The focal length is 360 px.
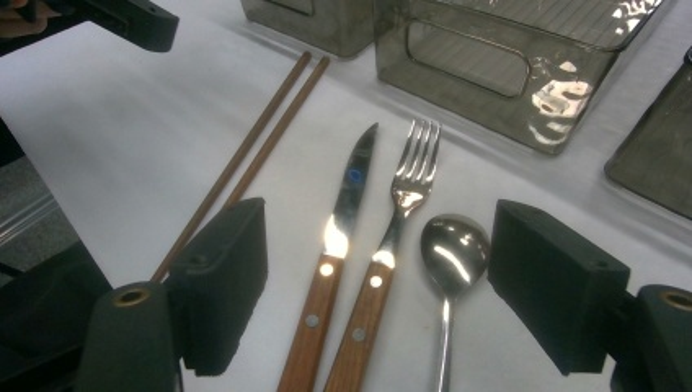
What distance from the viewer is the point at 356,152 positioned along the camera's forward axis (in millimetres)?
241

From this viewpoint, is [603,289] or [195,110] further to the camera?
[195,110]

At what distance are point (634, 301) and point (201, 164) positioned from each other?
0.824ft

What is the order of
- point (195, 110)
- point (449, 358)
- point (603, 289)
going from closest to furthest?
point (603, 289) < point (449, 358) < point (195, 110)

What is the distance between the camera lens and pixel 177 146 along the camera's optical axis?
270mm

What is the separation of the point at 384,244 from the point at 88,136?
0.259m

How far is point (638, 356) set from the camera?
0.060m

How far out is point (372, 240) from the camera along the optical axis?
0.675ft

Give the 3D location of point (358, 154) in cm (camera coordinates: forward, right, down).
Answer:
(24.0, 0.9, -2.8)

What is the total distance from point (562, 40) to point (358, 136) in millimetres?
132

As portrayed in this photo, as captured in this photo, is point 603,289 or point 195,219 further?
point 195,219

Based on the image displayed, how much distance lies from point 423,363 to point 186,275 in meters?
0.136

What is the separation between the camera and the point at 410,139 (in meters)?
0.237

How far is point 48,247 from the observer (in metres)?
1.028

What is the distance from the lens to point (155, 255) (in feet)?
0.703

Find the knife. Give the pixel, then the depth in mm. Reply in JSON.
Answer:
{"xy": [346, 191], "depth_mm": 222}

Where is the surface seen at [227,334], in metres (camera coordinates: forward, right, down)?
(0.072, -0.024, 0.028)

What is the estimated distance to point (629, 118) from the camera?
0.790ft
